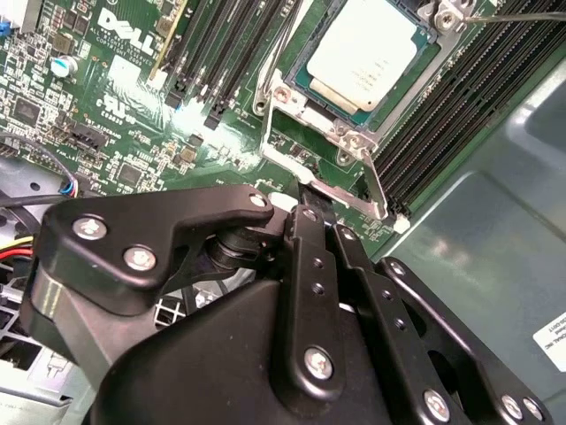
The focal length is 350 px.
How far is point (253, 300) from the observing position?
8.2 centimetres

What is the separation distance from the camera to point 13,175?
211 mm

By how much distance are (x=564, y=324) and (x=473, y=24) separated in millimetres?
139

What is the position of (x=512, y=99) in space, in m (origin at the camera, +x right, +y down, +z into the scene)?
(0.125, -0.060, 0.188)

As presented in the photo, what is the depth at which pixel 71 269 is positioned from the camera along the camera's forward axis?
67mm

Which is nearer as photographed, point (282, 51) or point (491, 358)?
point (491, 358)

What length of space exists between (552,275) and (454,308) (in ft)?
0.152

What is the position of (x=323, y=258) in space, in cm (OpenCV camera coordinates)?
(1.2, 1.4, 10.1)

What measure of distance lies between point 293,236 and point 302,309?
0.113 ft

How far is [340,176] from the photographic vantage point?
20.9 cm

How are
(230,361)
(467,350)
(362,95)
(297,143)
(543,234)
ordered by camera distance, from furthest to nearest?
(297,143) > (362,95) > (543,234) > (467,350) > (230,361)

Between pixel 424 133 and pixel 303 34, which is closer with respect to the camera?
pixel 303 34

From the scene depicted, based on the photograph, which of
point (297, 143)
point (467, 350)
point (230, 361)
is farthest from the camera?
point (297, 143)

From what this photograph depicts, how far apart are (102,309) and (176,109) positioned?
0.401ft

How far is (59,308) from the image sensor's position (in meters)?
0.070

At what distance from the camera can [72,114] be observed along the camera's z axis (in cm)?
18.2

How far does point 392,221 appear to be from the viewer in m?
0.206

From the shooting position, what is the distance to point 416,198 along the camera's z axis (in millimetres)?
217

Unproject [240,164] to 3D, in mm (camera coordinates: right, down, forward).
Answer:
(-23, -26, 202)

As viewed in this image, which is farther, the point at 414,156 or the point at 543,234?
the point at 414,156

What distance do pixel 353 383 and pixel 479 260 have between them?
13.0 centimetres

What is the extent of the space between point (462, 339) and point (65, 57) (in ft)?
0.662

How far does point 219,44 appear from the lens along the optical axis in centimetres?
16.5
